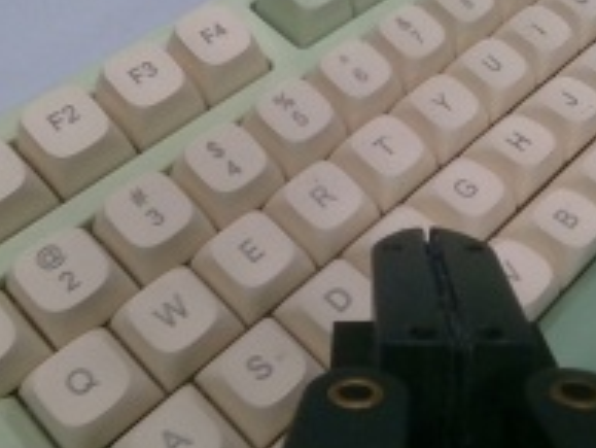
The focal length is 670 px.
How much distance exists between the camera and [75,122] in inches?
5.72

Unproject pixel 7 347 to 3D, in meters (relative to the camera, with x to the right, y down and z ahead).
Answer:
(-0.051, 0.022, 0.121)

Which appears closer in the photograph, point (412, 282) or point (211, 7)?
point (412, 282)

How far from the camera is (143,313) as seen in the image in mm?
127

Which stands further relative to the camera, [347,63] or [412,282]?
[347,63]

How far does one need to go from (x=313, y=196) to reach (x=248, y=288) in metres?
0.025

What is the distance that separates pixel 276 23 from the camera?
6.89 inches

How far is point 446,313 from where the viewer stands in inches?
3.15

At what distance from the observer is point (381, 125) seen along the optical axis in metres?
0.154

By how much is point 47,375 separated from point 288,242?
1.99 inches

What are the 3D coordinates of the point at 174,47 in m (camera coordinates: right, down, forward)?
(-0.028, -0.041, 0.159)

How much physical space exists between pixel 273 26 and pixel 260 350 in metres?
0.091

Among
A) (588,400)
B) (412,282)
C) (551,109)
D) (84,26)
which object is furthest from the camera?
(84,26)

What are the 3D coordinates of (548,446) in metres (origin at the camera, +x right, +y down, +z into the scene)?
(0.023, 0.021, 0.060)

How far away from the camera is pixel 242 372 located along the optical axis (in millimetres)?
121

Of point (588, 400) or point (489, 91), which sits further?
point (489, 91)

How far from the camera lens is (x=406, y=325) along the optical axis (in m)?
0.077

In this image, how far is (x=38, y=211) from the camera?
142 mm

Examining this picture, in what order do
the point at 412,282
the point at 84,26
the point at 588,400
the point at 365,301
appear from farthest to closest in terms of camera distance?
the point at 84,26 → the point at 365,301 → the point at 412,282 → the point at 588,400

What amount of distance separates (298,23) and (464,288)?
0.349ft

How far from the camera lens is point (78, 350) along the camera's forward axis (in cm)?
12.3

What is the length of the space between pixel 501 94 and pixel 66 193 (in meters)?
0.103
